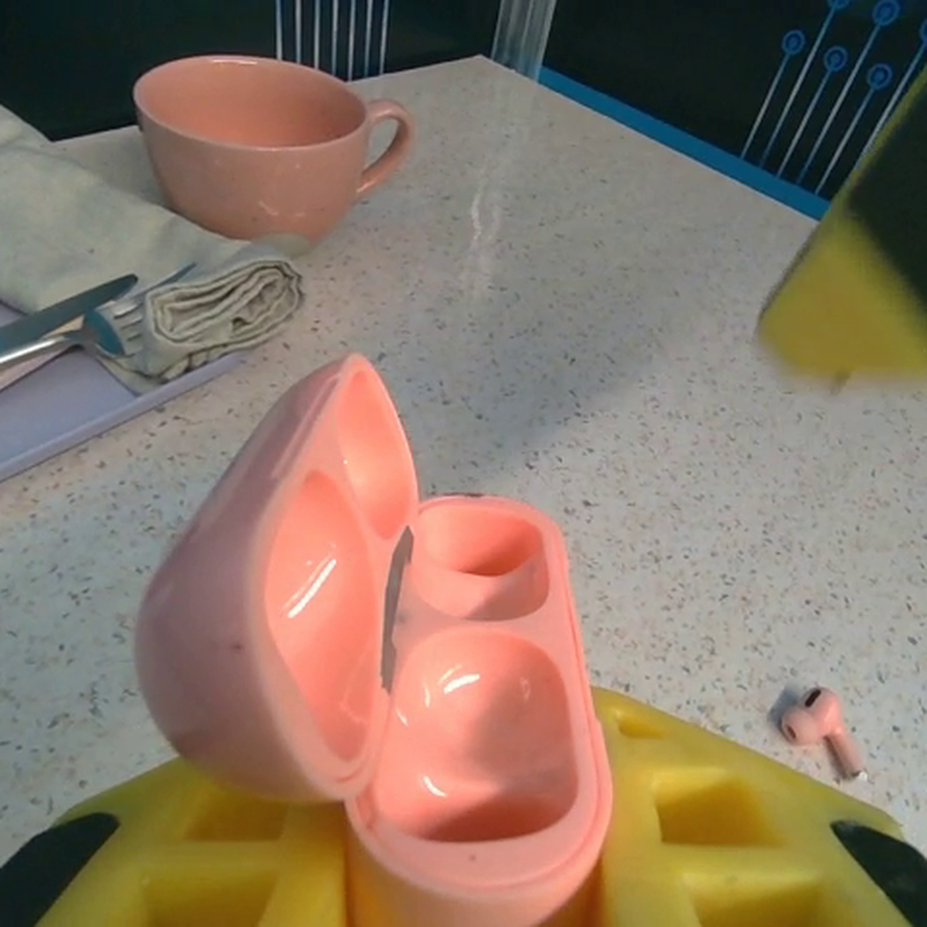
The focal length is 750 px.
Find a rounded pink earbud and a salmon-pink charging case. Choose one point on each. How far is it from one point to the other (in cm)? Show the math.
Rounded pink earbud: pixel (814, 723), depth ≈ 26.4 cm
Salmon-pink charging case: pixel (364, 646), depth ≈ 6.8 cm
Offset in the image plane ≈ 15.4 cm
Depth offset = 26.4 - 6.8 = 19.6 cm
Distance = √(offset in the image plane² + depth offset²) = √(15.4² + 19.6²) = 24.9 cm
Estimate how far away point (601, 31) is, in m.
0.698
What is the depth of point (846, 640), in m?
0.302
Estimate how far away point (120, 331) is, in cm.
32.8
